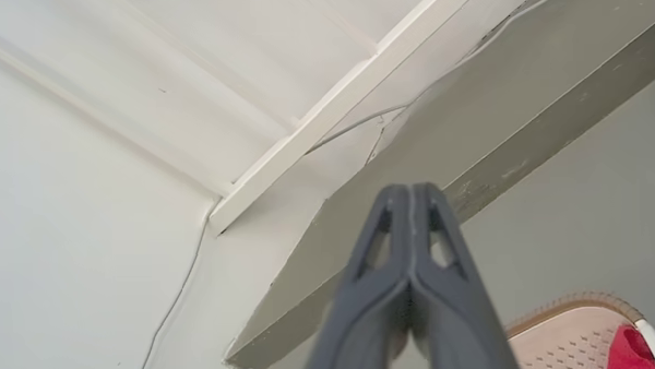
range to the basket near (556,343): 45.2 cm
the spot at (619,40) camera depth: 65.2 cm
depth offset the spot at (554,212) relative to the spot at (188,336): -34.8 cm
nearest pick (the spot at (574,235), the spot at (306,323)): the spot at (574,235)
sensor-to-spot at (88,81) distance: 93.9 cm
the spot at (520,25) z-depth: 88.9 cm
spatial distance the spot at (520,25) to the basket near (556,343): 62.1 cm
